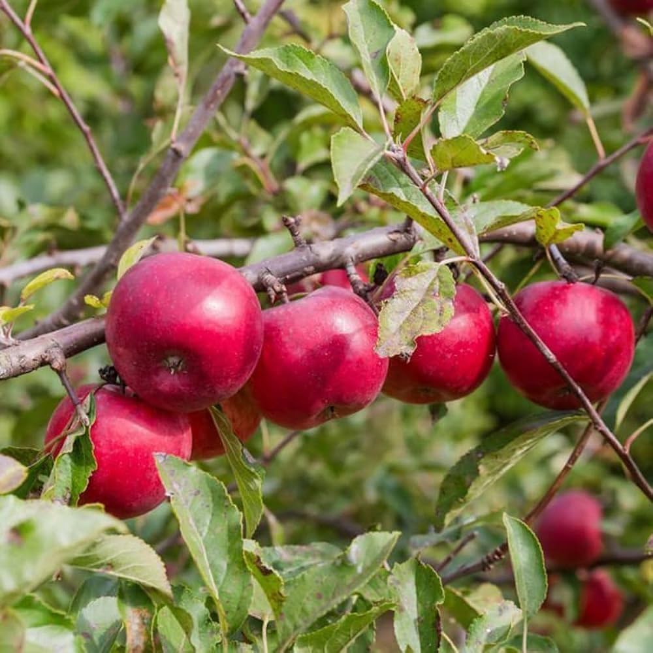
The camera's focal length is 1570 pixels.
How far away does the ripe red apple @ (x=183, y=331) sit from the point where this was shot? Reply in plain English.
=> 0.731 m.
I'd like the distance from the camera to the apple cluster @ (x=307, y=362). Reply in plain English.
=> Maybe 0.767 m.
Compute the depth of the green leaf @ (x=209, y=535) in camera coordinates. Reply in plain English.
=> It's about 0.686 m away.
